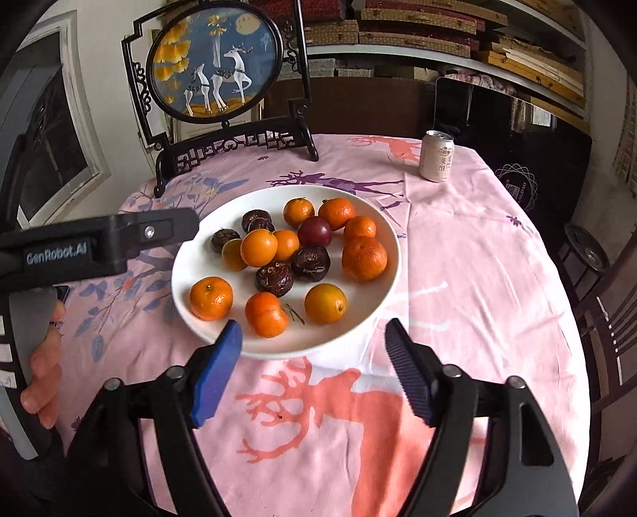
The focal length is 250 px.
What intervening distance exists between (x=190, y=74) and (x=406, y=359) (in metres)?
0.597

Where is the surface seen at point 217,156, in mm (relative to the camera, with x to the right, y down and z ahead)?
(-258, -272, 571)

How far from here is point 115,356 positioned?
0.654ft

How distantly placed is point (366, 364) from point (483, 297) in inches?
5.96

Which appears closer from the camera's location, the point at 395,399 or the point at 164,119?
the point at 395,399

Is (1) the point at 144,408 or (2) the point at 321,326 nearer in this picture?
(1) the point at 144,408

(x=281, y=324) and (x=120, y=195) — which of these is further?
(x=120, y=195)

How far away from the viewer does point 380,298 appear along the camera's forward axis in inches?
8.20

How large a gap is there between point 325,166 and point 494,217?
0.332 m

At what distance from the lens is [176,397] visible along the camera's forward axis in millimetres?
61

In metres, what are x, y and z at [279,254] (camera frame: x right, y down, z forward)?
(-0.038, -0.006, 0.261)

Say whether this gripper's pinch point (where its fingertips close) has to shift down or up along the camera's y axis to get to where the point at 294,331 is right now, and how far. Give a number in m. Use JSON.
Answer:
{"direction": "down", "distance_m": 0.030}

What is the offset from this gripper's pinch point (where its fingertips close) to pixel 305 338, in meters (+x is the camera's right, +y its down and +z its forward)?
(-0.010, 0.033, 0.078)

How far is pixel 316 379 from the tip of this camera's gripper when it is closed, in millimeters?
89

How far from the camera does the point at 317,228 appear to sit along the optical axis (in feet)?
0.884

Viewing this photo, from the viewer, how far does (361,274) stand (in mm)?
231

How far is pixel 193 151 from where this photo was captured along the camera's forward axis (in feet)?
1.624

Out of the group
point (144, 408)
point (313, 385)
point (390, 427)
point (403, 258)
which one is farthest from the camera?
point (403, 258)

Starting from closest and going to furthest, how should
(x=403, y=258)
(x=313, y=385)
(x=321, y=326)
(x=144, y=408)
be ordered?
(x=144, y=408) → (x=313, y=385) → (x=321, y=326) → (x=403, y=258)

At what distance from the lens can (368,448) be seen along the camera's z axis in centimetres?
14.3

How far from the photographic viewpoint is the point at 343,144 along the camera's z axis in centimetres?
55.5

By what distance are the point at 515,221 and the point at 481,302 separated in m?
0.196

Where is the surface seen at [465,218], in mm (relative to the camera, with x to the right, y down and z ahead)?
(224, -61, 313)

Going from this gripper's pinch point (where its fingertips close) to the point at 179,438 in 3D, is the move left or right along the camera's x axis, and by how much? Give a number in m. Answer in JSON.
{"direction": "left", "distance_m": 0.038}

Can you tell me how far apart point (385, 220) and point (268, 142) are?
0.394 m

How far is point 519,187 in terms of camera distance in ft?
2.793

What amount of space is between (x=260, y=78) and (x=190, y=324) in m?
0.502
